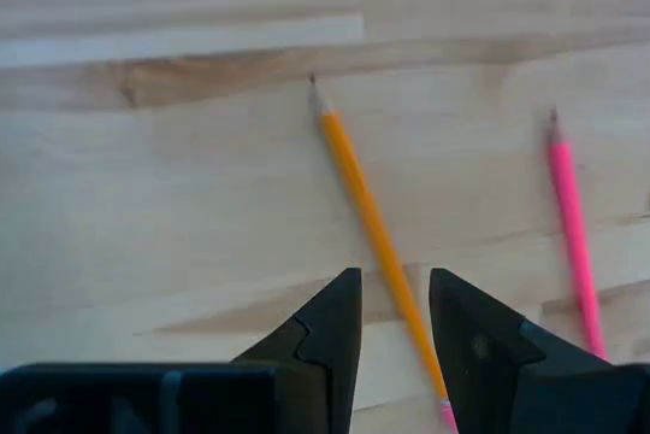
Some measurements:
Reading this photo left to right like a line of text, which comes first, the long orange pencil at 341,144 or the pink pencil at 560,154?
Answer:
The long orange pencil
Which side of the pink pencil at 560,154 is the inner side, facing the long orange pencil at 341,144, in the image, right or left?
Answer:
Left
